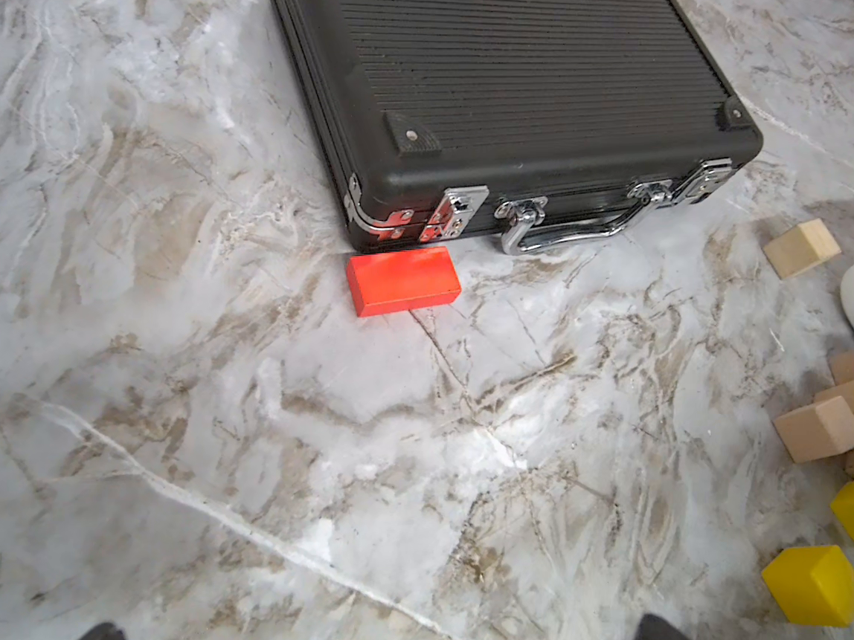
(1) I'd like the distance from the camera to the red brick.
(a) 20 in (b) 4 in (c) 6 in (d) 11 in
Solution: (d) 11 in
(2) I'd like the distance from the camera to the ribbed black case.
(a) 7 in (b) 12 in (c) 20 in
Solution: (b) 12 in
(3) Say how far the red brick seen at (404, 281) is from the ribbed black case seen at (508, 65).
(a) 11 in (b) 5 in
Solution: (b) 5 in
